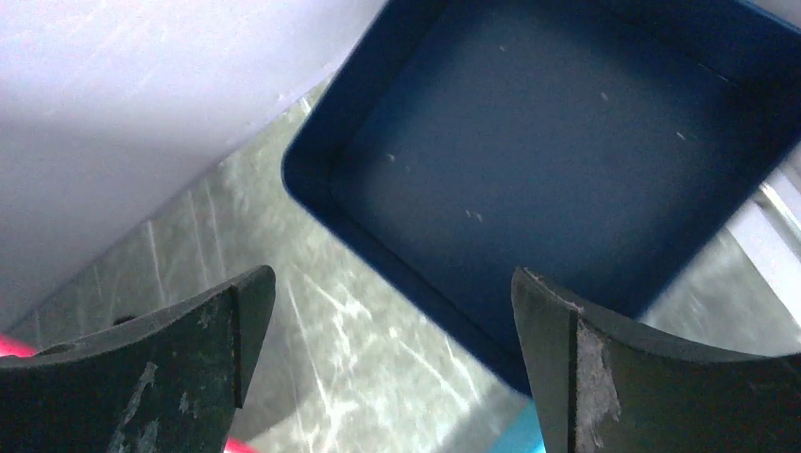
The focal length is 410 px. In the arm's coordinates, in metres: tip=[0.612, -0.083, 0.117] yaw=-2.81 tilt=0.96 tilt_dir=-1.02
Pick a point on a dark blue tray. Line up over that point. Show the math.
Dark blue tray: at (568, 142)
Going straight down, the gripper lands at: (451, 264)
Gap right in the picture ≈ 0.068 m
Gap up in the picture ≈ 0.071 m
Picture right, in the arm's axes = (cos(yaw), sin(yaw)) = (cos(-2.81), sin(-2.81)) = (-0.946, -0.326)
Picture up, in the arm's axes = (-sin(yaw), cos(yaw)) = (0.326, -0.946)
Move = gap right * picture right + gap up * picture up = 0.068 * (-0.946, -0.326) + 0.071 * (0.326, -0.946) = (-0.041, -0.089) m
Target = tip + move = (0.612, -0.083) + (-0.041, -0.089) = (0.571, -0.172) m
Distance to move = sqrt((-0.041)^2 + (-0.089)^2) = 0.098 m
Already lined up (within 0.02 m)? 0.098 >= 0.02, so no
